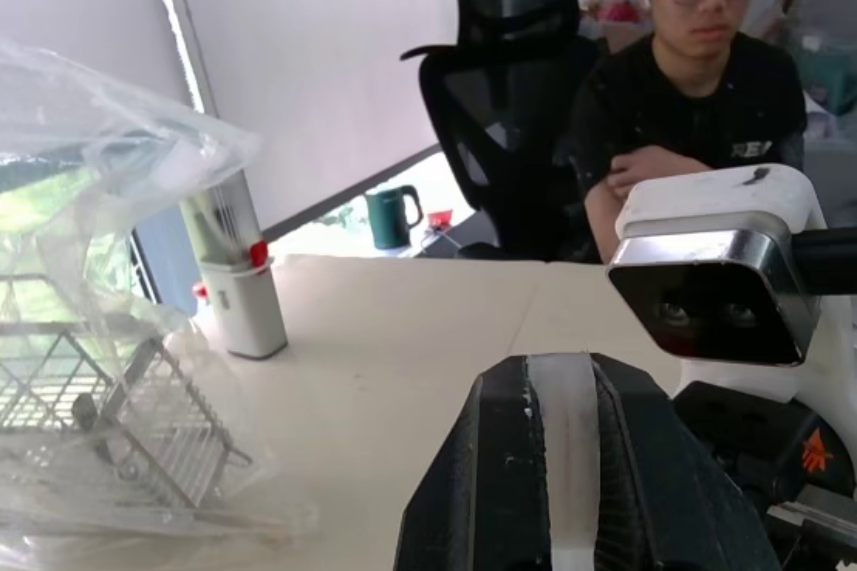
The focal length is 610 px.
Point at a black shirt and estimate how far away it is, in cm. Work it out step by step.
Pixel: (751, 123)
Edge pixels: (573, 117), (802, 92)
Size in pixels = √((802 − 573)² + (117 − 92)²) = 230 px
Physical size ≈ 37.9 cm
Depth = focal length × physical size / size in pixels = 610 × 37.9 / 230 = 100.5 cm
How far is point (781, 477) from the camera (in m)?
0.14
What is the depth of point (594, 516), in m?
0.09
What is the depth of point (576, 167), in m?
1.04
